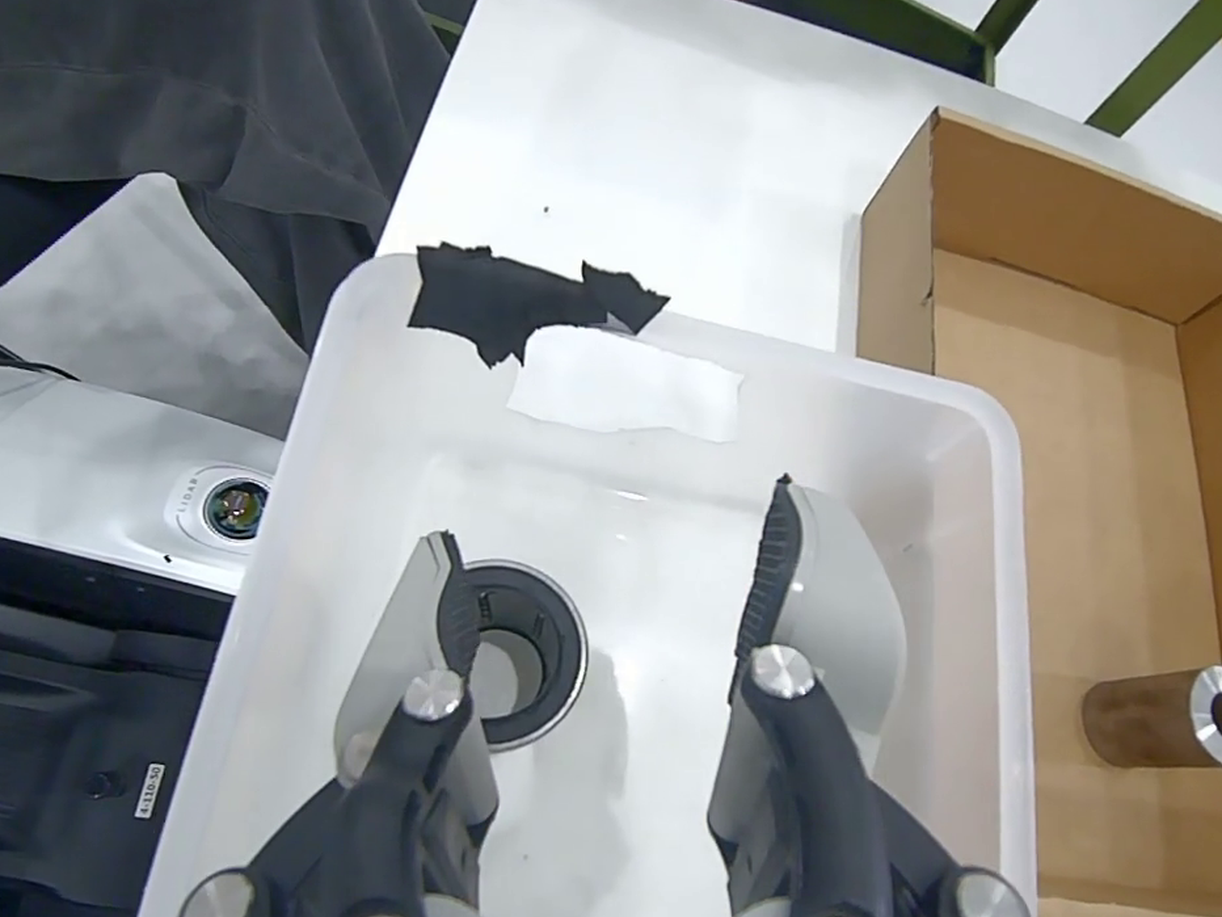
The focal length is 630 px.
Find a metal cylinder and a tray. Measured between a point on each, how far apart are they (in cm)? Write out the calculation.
Metal cylinder: pixel (1175, 722), depth ~ 23.1 cm
Tray: pixel (344, 327), depth ~ 16.1 cm
Difference in the image plane ~ 31.1 cm
Depth difference = 23.1 - 16.1 = 7.0 cm
Straight-line distance = sqrt(difference in the image plane**2 + depth difference**2) = sqrt(31.1**2 + 7.0**2) = 31.9 cm
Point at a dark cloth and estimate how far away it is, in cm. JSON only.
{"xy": [83, 38], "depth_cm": 30.9}
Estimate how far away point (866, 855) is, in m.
0.07
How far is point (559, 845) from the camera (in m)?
0.22
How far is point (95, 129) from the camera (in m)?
0.35
